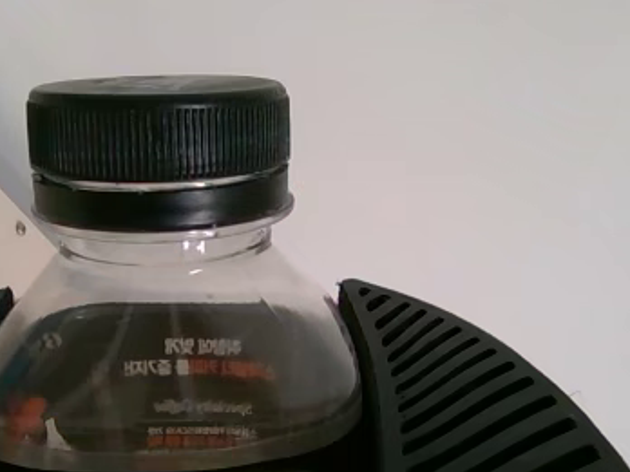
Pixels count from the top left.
<question>How far apart are the point at (x=417, y=172) and the ribbed black cap seen at (x=160, y=140) in real space, point to point? In cm, please. Leave out the unit.</question>
<answer>60.9</answer>
<question>Tell me the distance from the camera to the ribbed black cap seen at (x=160, y=140). In cm, please. Leave out the unit.</question>
<answer>9.0</answer>
<question>How much farther away does the point at (x=417, y=172) sit than the point at (x=315, y=433)? In cm, please. Leave out the unit.</question>
<answer>59.7</answer>
<question>How far away does the point at (x=486, y=6) sit from the point where this was shot? In cm, please. Leave out the unit.</question>
<answer>58.2</answer>
<question>Which is the far one, the point at (x=332, y=449) or the point at (x=279, y=69)?</question>
<answer>point at (x=279, y=69)</answer>
<question>Would you say the point at (x=107, y=266) sits under 5 cm away from the camera?</question>
<answer>no</answer>
<question>Give me the depth of the point at (x=250, y=154). In cm, please. Leave out the unit.</question>
<answer>9.6</answer>
<question>distance from the point at (x=107, y=266) to the point at (x=486, y=6)? In cm, please. Leave out the unit.</question>
<answer>54.2</answer>
